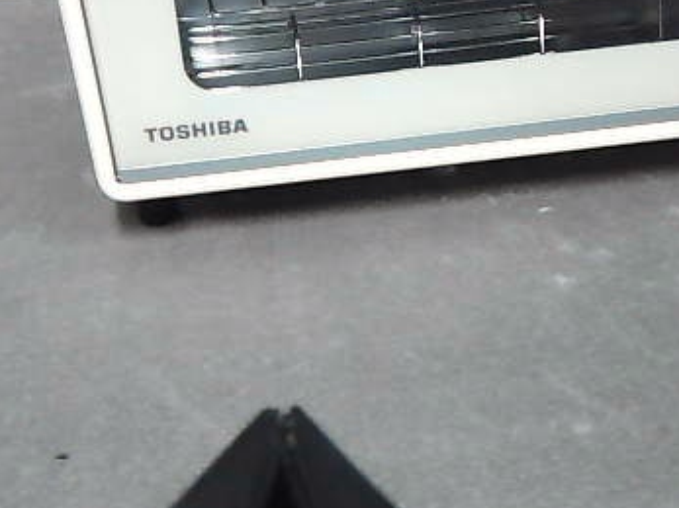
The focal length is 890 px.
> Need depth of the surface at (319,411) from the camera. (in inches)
11.5 in.
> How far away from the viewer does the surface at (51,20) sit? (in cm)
62.0 cm.
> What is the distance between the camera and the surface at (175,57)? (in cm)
33.3 cm.
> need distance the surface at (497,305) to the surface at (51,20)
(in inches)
16.9 in.
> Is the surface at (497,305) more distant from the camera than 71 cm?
No.
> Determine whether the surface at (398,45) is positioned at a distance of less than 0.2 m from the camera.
No.
